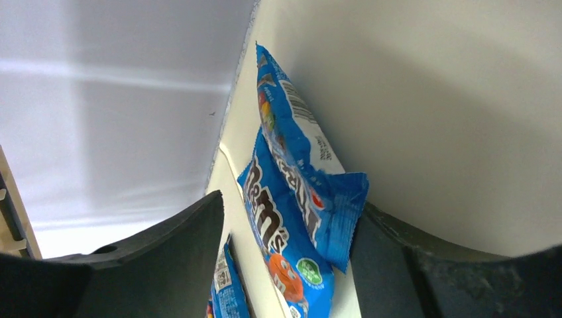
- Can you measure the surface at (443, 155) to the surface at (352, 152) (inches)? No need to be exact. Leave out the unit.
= 2
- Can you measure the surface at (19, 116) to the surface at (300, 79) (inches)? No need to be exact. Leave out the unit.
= 13
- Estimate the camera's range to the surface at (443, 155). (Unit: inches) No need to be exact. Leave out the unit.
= 4
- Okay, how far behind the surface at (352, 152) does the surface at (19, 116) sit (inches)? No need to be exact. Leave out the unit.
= 7
